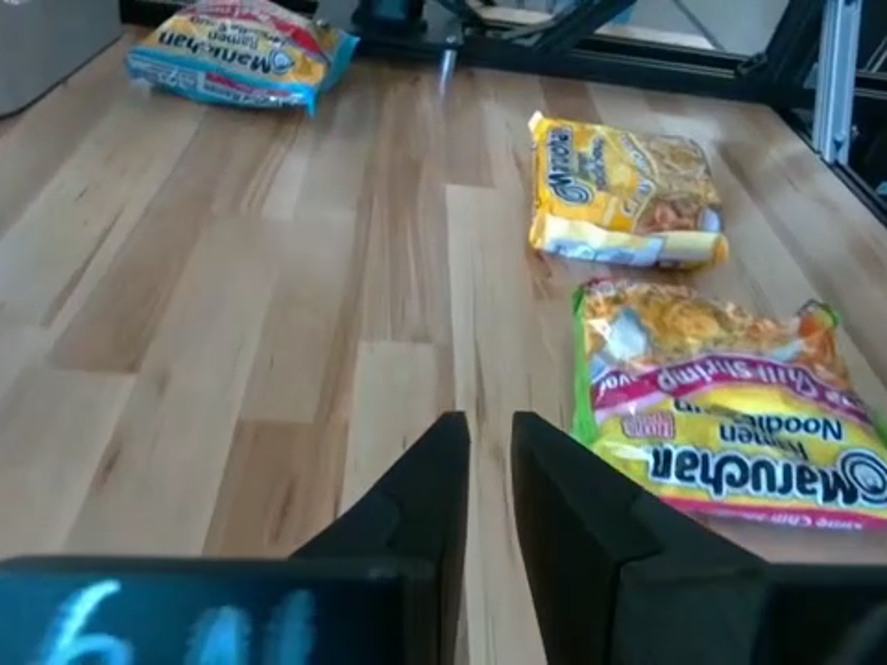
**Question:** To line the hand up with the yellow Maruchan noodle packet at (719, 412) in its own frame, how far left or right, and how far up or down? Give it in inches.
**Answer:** right by 3.8, then down by 1.9

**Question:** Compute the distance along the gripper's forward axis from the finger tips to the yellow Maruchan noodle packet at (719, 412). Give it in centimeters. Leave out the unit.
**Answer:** 10.8

